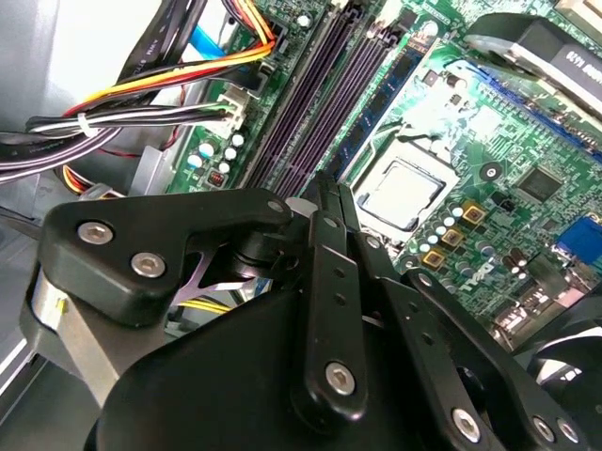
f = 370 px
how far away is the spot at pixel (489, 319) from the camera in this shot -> 26.8cm
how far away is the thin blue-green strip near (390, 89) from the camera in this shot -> 18.8cm
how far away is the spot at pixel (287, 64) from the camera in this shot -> 18.3cm
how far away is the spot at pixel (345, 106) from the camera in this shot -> 19.3cm
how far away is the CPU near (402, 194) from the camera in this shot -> 21.3cm
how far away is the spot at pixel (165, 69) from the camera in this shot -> 13.9cm
